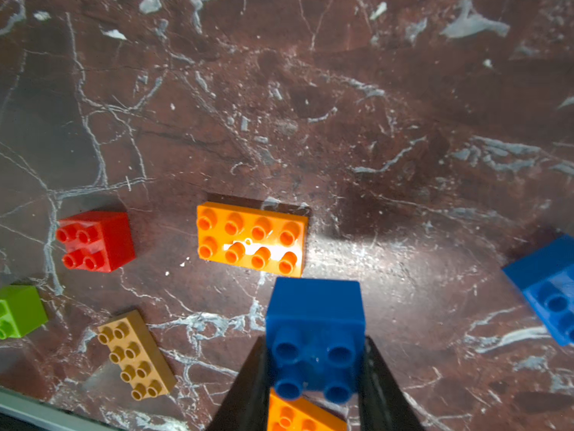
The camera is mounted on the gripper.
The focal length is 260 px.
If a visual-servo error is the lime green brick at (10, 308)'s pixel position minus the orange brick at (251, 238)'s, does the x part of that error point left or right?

left

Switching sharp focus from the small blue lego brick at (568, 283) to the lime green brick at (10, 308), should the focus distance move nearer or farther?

farther

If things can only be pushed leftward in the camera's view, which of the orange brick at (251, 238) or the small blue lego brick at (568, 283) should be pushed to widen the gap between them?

the orange brick

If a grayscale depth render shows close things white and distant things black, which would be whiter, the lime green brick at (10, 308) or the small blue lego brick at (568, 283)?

the small blue lego brick

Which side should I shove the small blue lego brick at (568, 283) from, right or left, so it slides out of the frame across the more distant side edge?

right

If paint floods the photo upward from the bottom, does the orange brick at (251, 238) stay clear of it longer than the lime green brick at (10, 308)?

yes

